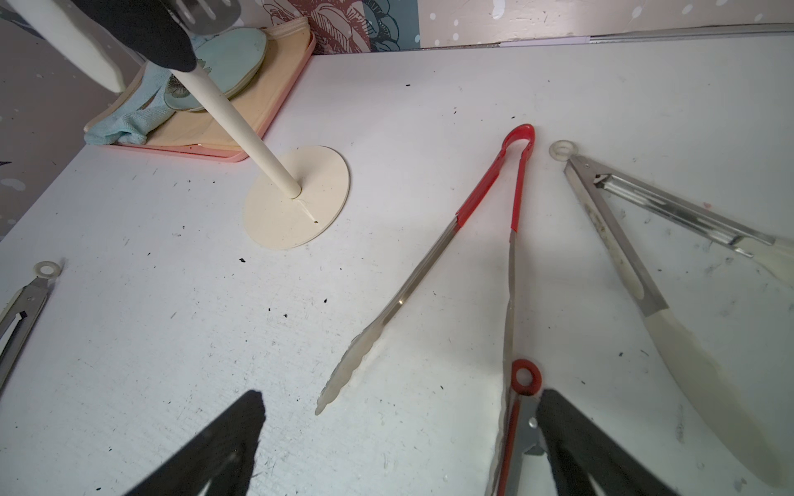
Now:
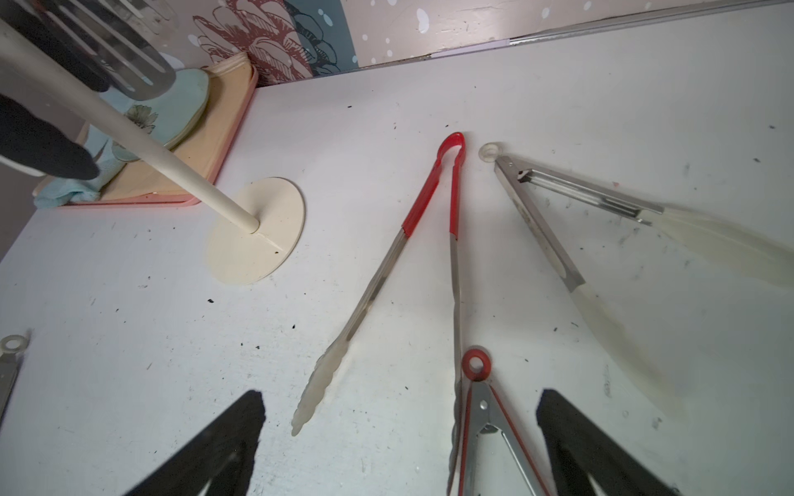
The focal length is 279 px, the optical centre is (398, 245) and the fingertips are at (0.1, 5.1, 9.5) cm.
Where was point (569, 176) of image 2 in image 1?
[653, 187]
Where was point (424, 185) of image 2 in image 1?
[485, 175]
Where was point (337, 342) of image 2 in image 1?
[372, 326]
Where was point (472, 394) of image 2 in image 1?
[520, 408]
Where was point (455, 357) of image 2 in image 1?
[504, 364]
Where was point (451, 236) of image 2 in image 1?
[512, 234]
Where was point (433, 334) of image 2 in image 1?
[477, 335]
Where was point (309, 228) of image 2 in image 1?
[352, 203]
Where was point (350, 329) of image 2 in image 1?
[387, 315]
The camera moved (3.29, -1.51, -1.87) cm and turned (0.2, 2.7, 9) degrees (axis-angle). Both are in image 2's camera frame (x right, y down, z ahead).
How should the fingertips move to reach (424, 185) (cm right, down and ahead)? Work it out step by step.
Match in image 1: (485, 175)
Lens distortion: small
Without the rotation = (485, 175) rotated by (-0.2, -2.7, -9) degrees = (459, 165)
Shift in x = 459 - 424 = 35 px
Pixels from centre = 459 - 398 = 61 px
Depth = (focal length · move right - pixels from centre · move ahead) / shift = (279 · 3.29 - 61 · (-1.87)) / 35 = (917.91 - (-114.07)) / 35 = 1031.98 / 35 = 29.5 cm
Right of the camera ≈ 2.8 cm
Down from the camera ≈ -5.9 cm
Offset = (right, down, depth) - fingertips = (2.8, -5.9, 29.5) - (0.1, 5.1, 9.5) = (2.7, -11.0, 20.0) cm
Would closing now pinch that exact spot? no
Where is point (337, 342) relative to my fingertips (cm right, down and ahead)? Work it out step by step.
Match in image 1: (372, 326)
Lens distortion: small
Without the rotation = (372, 326) rotated by (-0.2, -2.7, -9) degrees = (372, 332)
Shift in x = 372 - 337 = 35 px
Pixels from centre = 372 - 398 = -26 px
Depth = (focal length · move right - pixels from centre · move ahead) / shift = (279 · 3.29 - (-26) · (-1.87)) / 35 = (917.91 - 48.62) / 35 = 869.29 / 35 = 24.8 cm
Right of the camera ≈ -5.4 cm
Down from the camera ≈ 8.0 cm
Offset = (right, down, depth) - fingertips = (-5.4, 8.0, 24.8) - (0.1, 5.1, 9.5) = (-5.5, 2.9, 15.3) cm
Would closing now pinch that exact spot? no
